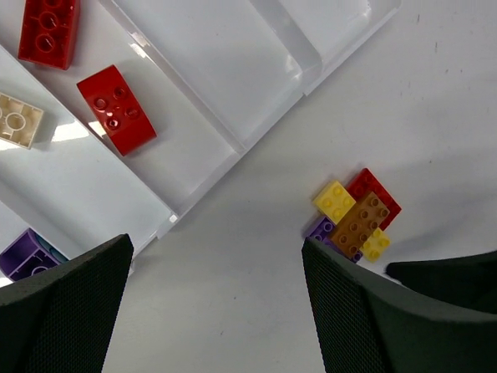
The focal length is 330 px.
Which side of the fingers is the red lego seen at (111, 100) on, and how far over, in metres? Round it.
Left: 0.08 m
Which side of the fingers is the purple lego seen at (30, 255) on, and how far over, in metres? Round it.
Left: 0.14 m
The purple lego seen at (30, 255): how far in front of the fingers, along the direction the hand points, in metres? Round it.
0.04 m
